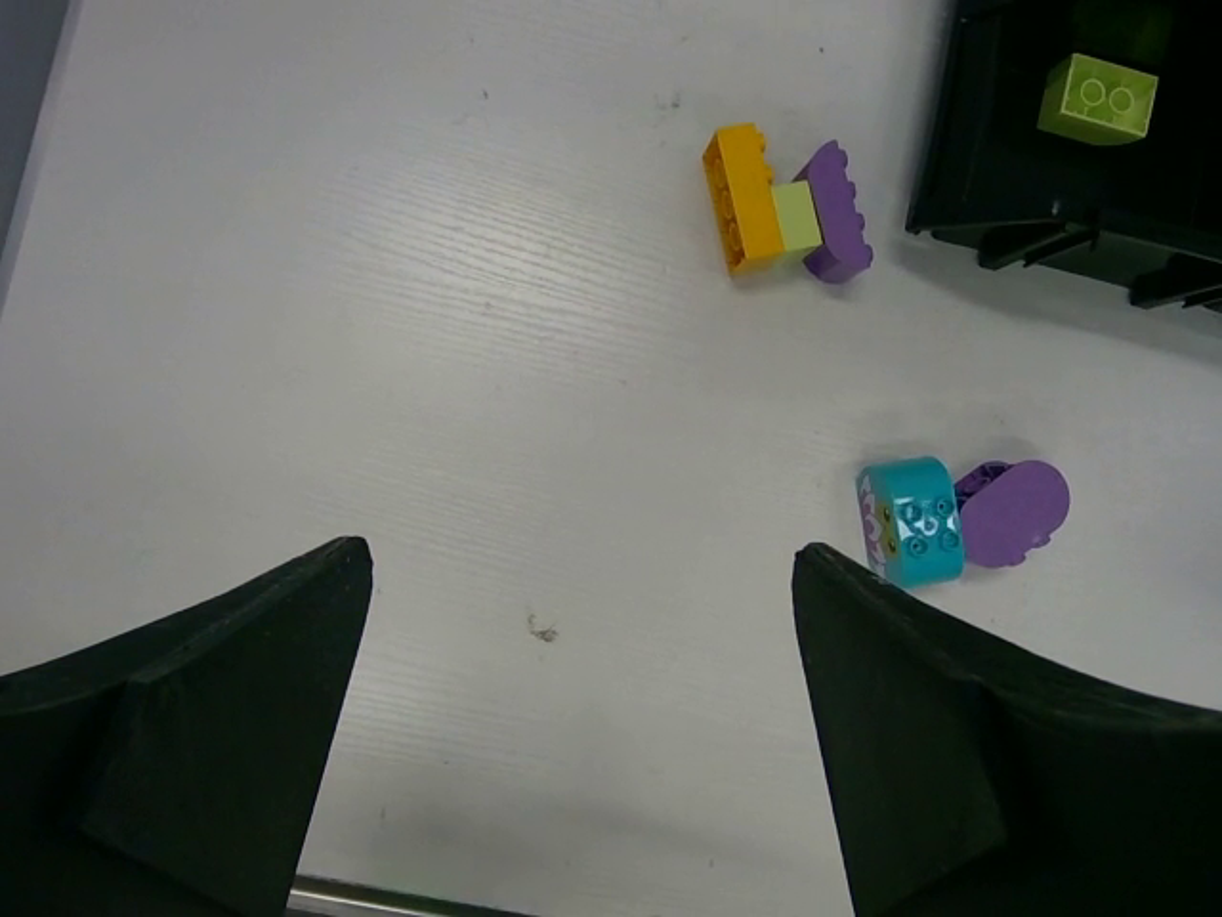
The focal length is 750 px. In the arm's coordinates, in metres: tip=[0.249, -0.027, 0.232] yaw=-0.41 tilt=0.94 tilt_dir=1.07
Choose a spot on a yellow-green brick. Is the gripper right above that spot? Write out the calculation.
Yellow-green brick: pixel (795, 205)
Spot straight below the gripper: (539, 526)
Offset right in the picture ≈ 0.117 m
Offset up in the picture ≈ 0.151 m
Picture right, in the arm's axes = (cos(yaw), sin(yaw)) = (cos(-0.41), sin(-0.41)) = (0.917, -0.399)
Picture up, in the arm's axes = (-sin(yaw), cos(yaw)) = (0.399, 0.917)
Move = offset right × picture right + offset up × picture up = 0.117 × (0.917, -0.399) + 0.151 × (0.399, 0.917) = (0.168, 0.092) m
Target = tip + move = (0.249, -0.027) + (0.168, 0.092) = (0.417, 0.065) m
Length of the move = √(0.168² + 0.092²) = 0.192 m
Lined up (within 0.02 m)? 0.192 ≥ 0.02, so no
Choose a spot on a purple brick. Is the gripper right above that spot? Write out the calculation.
Purple brick: pixel (842, 256)
Spot straight below the gripper: (539, 526)
Offset right in the picture ≈ 0.141 m
Offset up in the picture ≈ 0.128 m
Picture right, in the arm's axes = (cos(yaw), sin(yaw)) = (cos(-0.41), sin(-0.41)) = (0.917, -0.399)
Picture up, in the arm's axes = (-sin(yaw), cos(yaw)) = (0.399, 0.917)
Move = offset right × picture right + offset up × picture up = 0.141 × (0.917, -0.399) + 0.128 × (0.399, 0.917) = (0.180, 0.061) m
Target = tip + move = (0.249, -0.027) + (0.180, 0.061) = (0.429, 0.034) m
Length of the move = √(0.180² + 0.061²) = 0.190 m
Lined up (within 0.02 m)? 0.190 ≥ 0.02, so no
